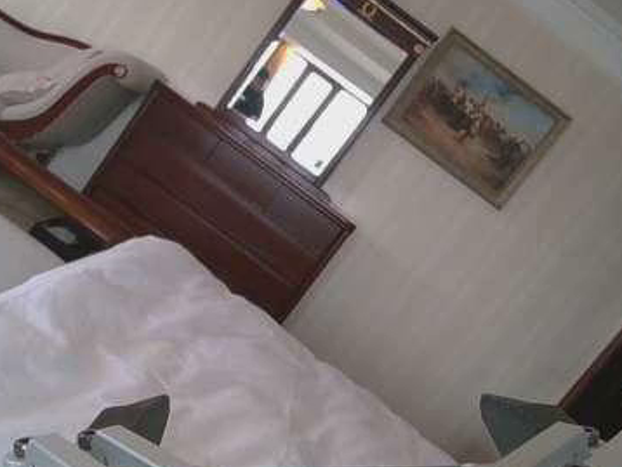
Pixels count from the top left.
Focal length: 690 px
Prompt: What is the Euclidean distance between pixel <310, 111> and pixel <355, 191>, in meters?
Response: 0.49m

Prompt: how far away is pixel <228, 73> from the camera in this shot
Give it in meters.
Response: 3.67m

Prompt: Please tell me whether pixel <355, 191> or pixel <261, 358> is farther from the camera.
Response: pixel <355, 191>

